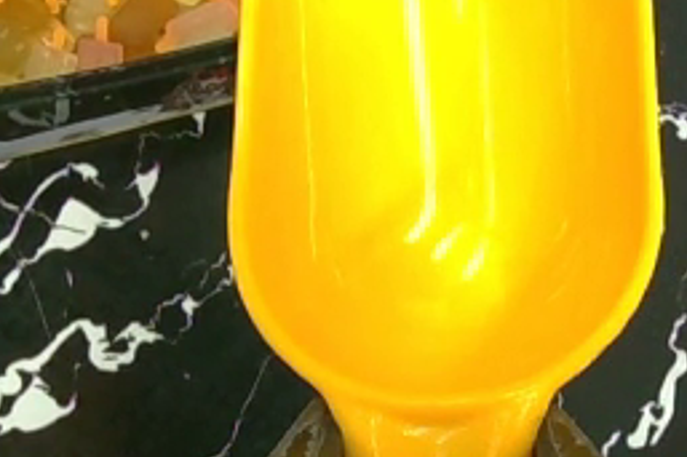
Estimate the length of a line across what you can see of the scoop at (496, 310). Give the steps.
Physical size ~ 4.8 cm
Endpoints: (249, 310), (632, 310)
Size in the image = 632 - 249 = 383 px
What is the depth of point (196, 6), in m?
0.37
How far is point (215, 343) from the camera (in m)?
0.36
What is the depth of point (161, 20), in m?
0.37
